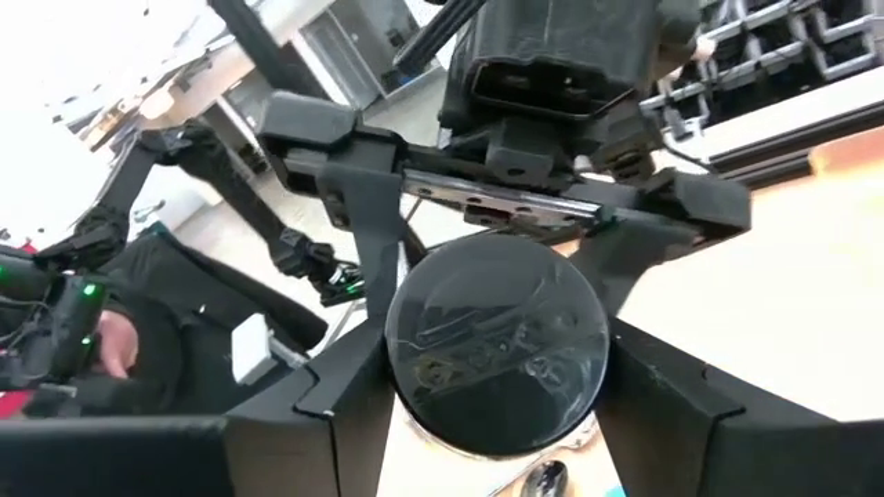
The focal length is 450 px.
How far does the black cap lie from the point of view of this shot?
Options: 3 inches | 7 inches
3 inches
Is the black cap more than 2.8 inches wide, edge to edge?
Options: Yes | No
No
